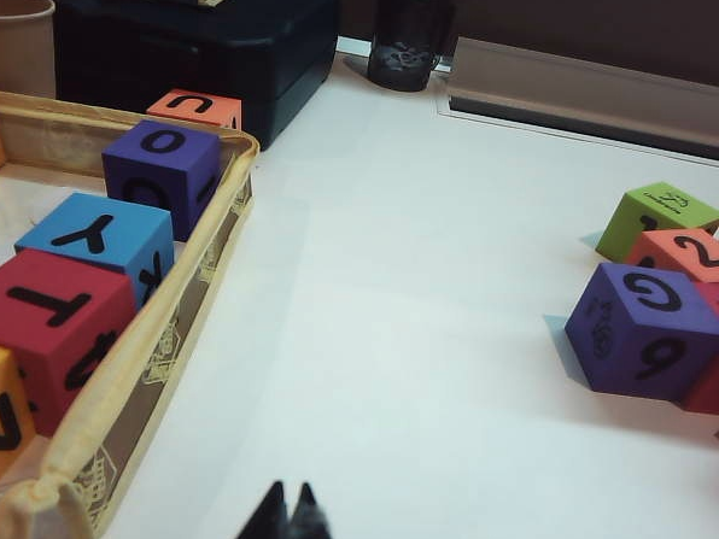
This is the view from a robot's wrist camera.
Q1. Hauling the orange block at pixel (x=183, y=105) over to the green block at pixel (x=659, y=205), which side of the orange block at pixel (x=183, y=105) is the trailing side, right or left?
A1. left

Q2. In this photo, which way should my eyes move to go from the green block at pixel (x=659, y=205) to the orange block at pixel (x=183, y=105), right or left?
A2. left

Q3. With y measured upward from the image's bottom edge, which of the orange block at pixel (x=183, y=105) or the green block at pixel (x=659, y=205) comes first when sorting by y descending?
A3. the orange block

